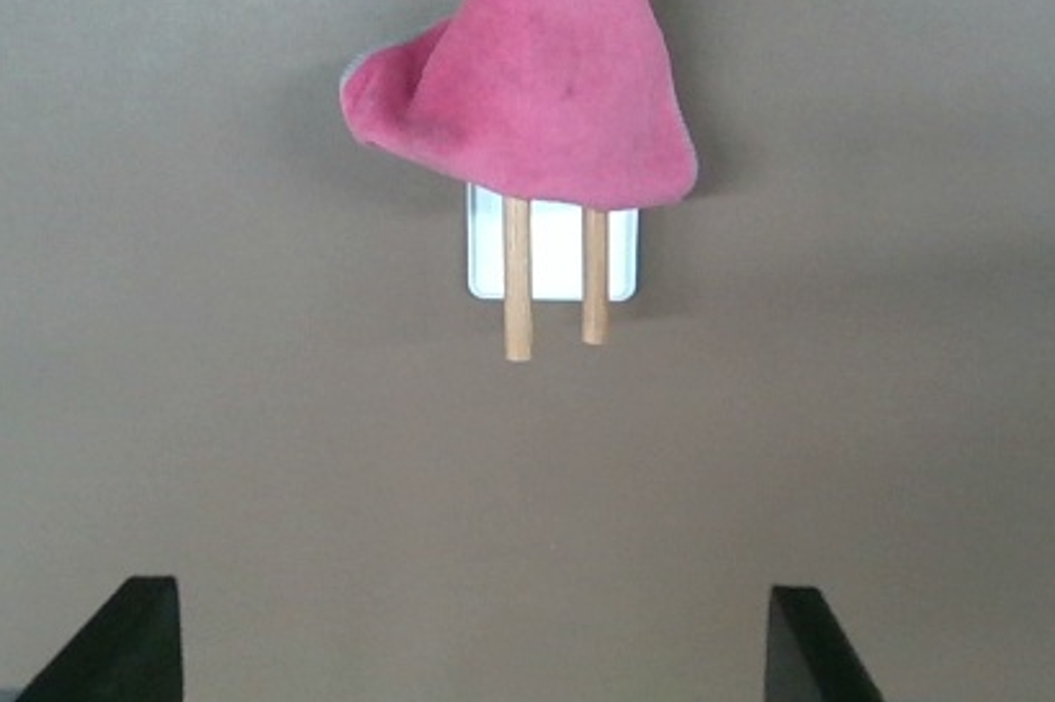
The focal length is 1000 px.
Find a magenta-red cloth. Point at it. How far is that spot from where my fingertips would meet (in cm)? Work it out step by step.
Where the fingertips would meet: pixel (475, 642), depth ≈ 16.4 cm
Magenta-red cloth: pixel (539, 93), depth ≈ 47.8 cm
Ahead = object depth − fingertip depth = 47.8 − 16.4 = 31.4 cm
Right of the fingertips ≈ 1.1 cm
Down from the fingertips ≈ -14.4 cm
Straight-line distance = √(ahead² + right² + down²) = √(31.4² + 1.1² + (-14.4)²) = 34.6 cm
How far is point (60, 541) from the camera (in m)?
0.69
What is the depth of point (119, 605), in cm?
14.1
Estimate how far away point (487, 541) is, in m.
0.68
